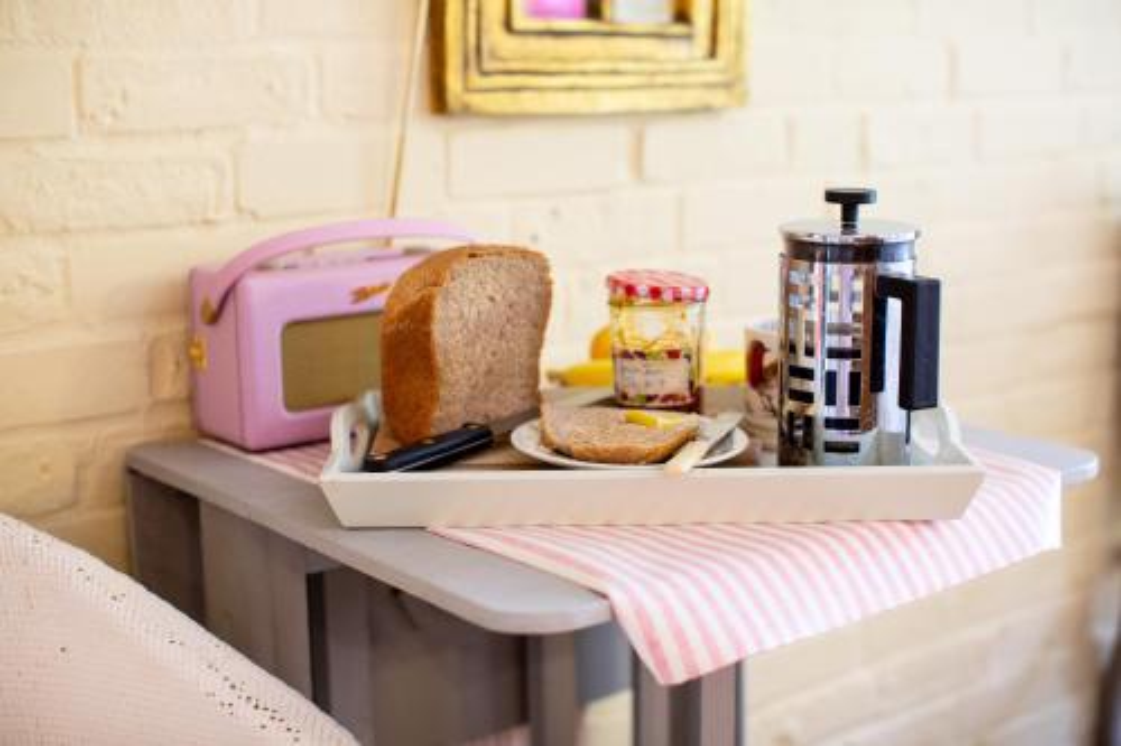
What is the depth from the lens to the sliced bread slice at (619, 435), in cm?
111.9
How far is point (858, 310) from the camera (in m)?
1.11
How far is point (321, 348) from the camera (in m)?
1.32
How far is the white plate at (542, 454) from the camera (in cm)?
112.7
